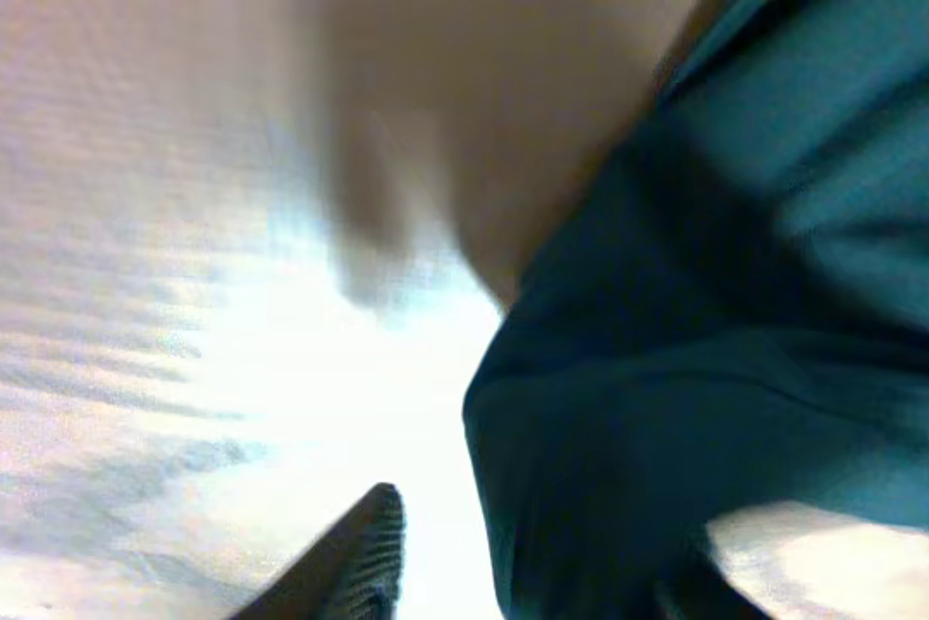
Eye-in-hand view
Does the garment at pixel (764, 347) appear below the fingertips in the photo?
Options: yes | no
no
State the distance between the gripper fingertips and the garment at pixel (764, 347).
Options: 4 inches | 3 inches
4 inches
